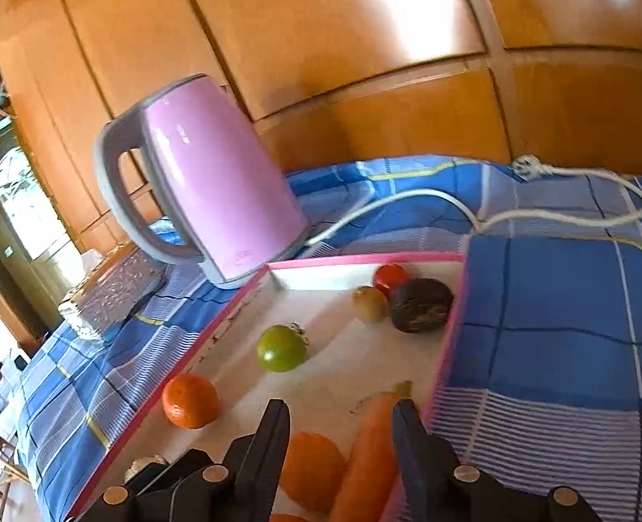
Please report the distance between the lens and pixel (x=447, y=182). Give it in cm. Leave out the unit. 38.9
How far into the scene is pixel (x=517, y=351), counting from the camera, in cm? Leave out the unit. 17.1
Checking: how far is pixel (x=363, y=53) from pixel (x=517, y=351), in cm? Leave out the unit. 39.1
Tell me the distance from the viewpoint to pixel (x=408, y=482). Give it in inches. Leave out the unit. 3.0
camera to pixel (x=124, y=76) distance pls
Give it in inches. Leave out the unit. 22.5
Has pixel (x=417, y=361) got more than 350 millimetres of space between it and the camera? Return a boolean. False
